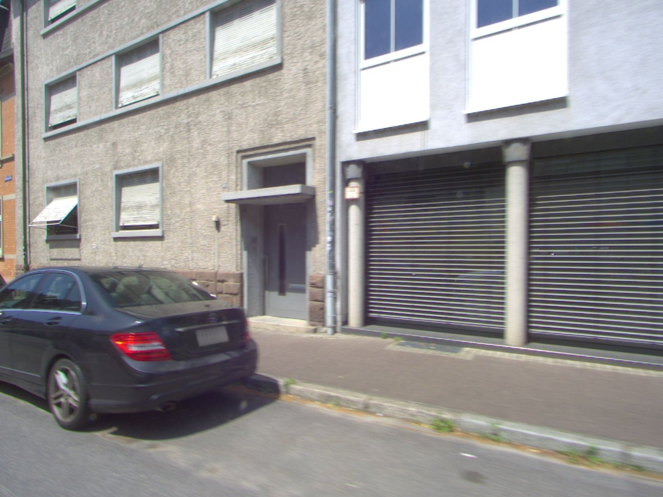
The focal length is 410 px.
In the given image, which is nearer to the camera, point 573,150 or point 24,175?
point 573,150

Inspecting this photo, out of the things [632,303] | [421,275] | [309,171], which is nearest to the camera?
[632,303]

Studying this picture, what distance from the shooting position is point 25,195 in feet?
42.8

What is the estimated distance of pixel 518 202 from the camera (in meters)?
5.77

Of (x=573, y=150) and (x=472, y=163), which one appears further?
(x=472, y=163)

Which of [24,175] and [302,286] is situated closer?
[302,286]

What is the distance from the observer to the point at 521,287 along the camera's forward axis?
576cm

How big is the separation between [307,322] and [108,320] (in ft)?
14.9

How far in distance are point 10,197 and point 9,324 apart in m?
12.6

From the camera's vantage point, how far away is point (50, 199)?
1225 centimetres

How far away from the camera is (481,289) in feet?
21.3

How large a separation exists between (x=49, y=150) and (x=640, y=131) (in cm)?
1424

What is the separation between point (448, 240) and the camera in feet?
21.4

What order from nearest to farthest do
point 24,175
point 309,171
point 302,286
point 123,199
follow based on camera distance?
point 309,171, point 302,286, point 123,199, point 24,175

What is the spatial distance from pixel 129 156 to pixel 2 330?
693 centimetres

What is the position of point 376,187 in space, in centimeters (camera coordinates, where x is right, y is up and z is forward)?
(76, 102, 727)

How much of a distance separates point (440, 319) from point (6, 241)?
49.3 feet

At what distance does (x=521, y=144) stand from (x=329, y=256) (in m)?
3.25

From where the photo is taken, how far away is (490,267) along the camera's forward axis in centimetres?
636

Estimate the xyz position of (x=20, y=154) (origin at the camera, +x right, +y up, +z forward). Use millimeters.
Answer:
(-10358, 3015, 13200)

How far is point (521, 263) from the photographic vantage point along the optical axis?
577 centimetres

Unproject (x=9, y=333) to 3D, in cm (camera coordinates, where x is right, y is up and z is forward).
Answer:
(-332, -84, 404)

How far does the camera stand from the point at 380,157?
6801 mm
